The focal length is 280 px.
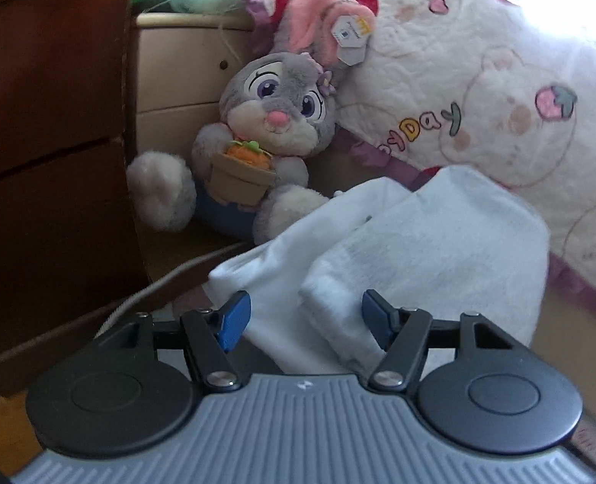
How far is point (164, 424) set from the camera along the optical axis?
0.045 metres

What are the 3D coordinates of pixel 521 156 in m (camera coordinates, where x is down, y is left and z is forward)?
(-0.125, -0.334, 0.314)

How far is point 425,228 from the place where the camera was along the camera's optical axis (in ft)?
0.653

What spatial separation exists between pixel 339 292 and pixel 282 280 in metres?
0.034

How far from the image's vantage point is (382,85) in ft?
1.392

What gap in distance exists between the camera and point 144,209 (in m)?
0.377

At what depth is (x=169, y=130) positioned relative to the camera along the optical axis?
18.10 inches

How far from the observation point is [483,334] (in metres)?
0.077

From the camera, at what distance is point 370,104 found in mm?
451

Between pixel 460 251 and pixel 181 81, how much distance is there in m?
0.494

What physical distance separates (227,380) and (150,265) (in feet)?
1.164

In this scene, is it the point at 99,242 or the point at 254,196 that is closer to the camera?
the point at 99,242

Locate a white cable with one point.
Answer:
(177,272)

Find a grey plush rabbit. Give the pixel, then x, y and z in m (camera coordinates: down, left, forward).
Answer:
[276, 108], at (-0.199, 0.032, 0.392)

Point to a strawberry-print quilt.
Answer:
(470,90)

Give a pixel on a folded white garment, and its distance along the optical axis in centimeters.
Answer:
[432, 254], 18.1 centimeters

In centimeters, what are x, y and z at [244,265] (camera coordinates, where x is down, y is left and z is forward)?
(1.3, 2.9, 15.4)

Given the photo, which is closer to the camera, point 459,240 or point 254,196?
point 459,240

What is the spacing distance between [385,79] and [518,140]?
246 mm

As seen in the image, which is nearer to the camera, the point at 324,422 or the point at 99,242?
the point at 324,422

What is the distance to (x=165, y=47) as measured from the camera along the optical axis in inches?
13.83
